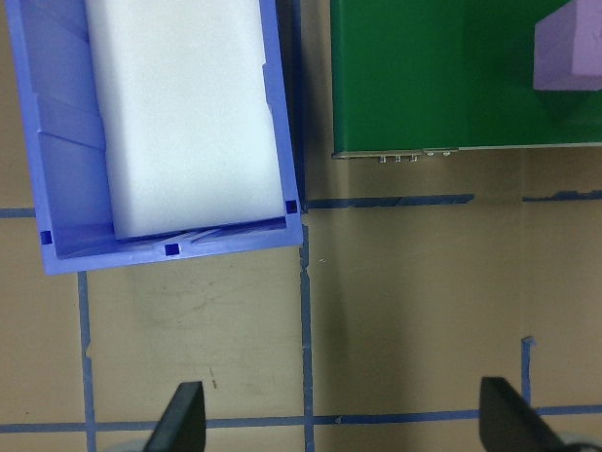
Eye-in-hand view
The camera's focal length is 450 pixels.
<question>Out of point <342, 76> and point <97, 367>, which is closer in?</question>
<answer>point <342, 76></answer>
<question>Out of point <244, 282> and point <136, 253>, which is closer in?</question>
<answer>point <136, 253></answer>
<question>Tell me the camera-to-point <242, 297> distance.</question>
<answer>19.7 inches</answer>
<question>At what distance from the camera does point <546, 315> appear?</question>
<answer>19.5 inches</answer>
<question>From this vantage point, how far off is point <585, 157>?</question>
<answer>19.0 inches</answer>
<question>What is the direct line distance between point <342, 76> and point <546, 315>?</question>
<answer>13.4 inches</answer>
